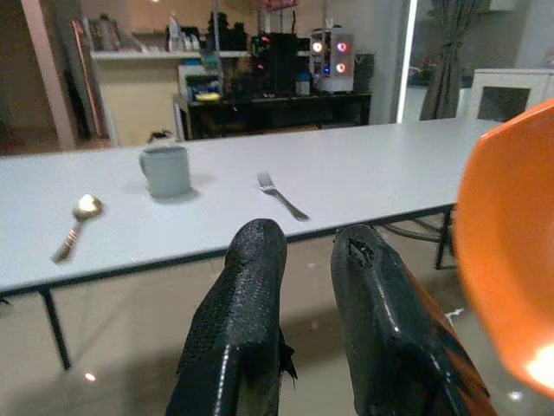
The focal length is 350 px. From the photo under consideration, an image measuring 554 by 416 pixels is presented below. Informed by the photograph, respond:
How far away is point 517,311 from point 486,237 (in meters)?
0.051

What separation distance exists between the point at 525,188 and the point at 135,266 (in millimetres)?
400

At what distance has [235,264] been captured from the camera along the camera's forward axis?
2.93 inches

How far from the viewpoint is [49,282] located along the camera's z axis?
401 millimetres

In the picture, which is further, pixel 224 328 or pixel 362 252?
pixel 362 252

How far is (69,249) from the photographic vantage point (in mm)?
462

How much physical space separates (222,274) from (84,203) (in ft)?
1.872

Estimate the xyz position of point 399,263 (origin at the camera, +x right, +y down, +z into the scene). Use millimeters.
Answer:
(25, 11, 75)

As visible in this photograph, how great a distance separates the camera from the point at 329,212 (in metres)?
0.551

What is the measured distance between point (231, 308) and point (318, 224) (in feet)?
1.496

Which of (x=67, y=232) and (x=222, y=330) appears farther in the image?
(x=67, y=232)

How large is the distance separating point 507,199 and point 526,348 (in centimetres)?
9.5

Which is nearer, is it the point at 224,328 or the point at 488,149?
the point at 224,328

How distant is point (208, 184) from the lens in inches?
27.07

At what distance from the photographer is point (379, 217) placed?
0.532m

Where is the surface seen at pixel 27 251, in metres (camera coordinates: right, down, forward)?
(-0.327, 0.053, 0.457)

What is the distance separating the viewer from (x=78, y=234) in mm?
500

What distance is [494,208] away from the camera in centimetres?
23.7

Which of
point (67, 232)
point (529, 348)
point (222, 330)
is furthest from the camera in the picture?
point (67, 232)

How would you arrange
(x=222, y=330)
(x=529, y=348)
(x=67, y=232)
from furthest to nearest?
(x=67, y=232), (x=529, y=348), (x=222, y=330)

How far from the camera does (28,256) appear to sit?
44.6 cm

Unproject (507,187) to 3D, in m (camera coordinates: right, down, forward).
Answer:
(0.152, -0.015, 0.233)

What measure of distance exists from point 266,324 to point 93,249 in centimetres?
47.1
